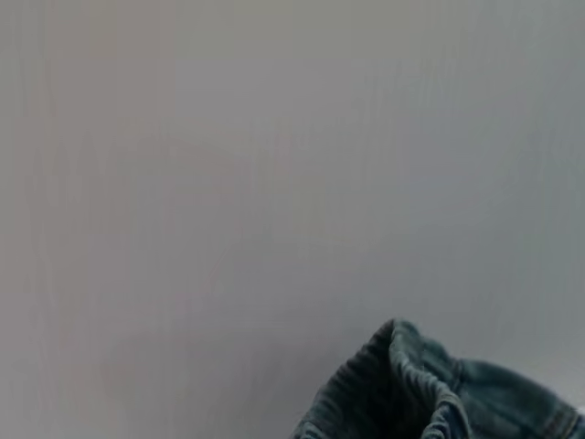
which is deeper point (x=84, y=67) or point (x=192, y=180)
point (x=192, y=180)
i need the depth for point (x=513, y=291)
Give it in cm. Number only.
36.5
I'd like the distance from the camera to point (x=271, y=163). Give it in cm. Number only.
27.6
